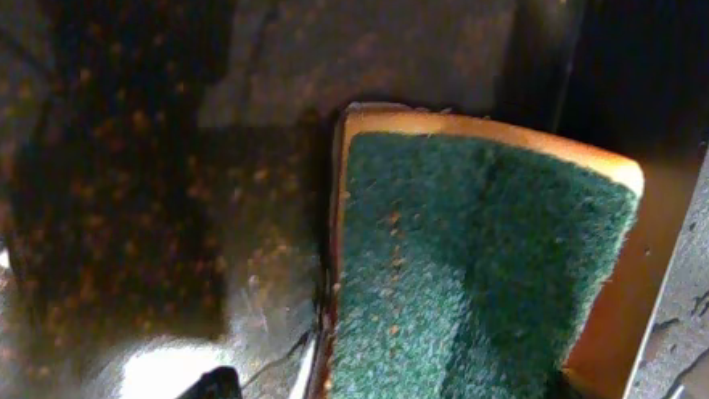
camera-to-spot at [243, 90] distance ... 10 cm
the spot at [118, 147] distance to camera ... 9 cm
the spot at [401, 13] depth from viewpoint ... 10 cm
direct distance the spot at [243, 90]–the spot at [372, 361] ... 6 cm
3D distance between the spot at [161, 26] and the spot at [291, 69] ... 2 cm
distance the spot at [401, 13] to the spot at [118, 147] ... 6 cm
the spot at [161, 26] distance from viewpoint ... 9 cm
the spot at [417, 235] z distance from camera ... 9 cm
